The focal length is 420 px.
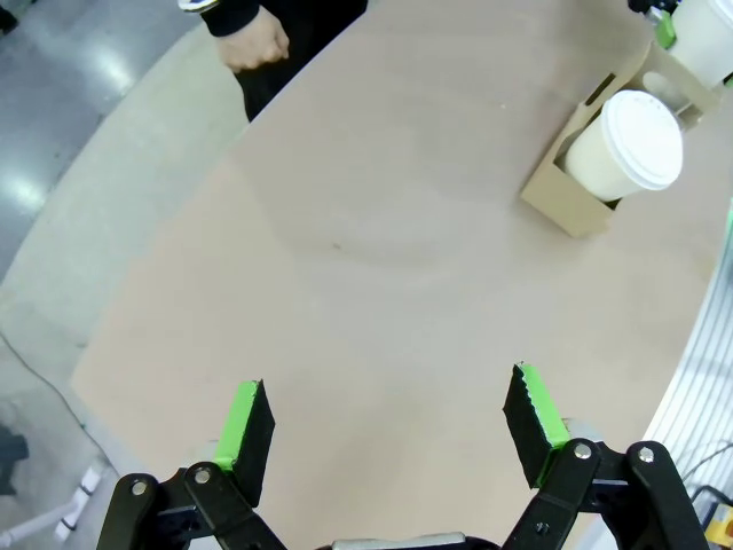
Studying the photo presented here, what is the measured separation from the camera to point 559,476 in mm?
82

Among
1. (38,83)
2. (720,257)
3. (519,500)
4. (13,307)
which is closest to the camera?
(519,500)

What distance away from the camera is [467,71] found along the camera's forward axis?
0.476 metres

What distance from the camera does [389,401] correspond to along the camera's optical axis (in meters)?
0.410

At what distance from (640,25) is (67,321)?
1.991 m

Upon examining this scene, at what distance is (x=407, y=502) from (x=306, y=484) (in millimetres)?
107

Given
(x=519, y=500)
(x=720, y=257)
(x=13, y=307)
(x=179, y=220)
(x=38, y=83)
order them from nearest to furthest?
(x=519, y=500) → (x=179, y=220) → (x=720, y=257) → (x=13, y=307) → (x=38, y=83)

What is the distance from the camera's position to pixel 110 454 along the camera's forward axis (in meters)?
1.304

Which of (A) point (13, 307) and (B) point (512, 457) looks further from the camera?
(A) point (13, 307)

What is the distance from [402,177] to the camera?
0.450 m

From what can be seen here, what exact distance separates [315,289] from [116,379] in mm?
258

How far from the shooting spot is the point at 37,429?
131.3 cm

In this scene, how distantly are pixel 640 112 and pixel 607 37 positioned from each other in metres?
0.358

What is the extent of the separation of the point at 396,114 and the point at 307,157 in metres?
0.118

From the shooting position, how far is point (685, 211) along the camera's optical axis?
451 mm

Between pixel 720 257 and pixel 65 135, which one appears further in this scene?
pixel 65 135

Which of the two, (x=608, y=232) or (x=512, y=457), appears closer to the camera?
(x=512, y=457)

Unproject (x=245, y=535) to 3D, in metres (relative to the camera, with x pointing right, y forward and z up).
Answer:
(-0.025, 0.072, -0.053)

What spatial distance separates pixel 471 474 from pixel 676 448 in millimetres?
455

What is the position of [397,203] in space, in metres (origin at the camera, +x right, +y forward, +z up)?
(0.034, 0.445, 0.084)

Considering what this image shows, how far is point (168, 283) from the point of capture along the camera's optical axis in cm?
42.8

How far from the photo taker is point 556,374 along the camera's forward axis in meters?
0.415

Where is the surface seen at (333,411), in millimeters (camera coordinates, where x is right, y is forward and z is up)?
(-33, 408, -133)
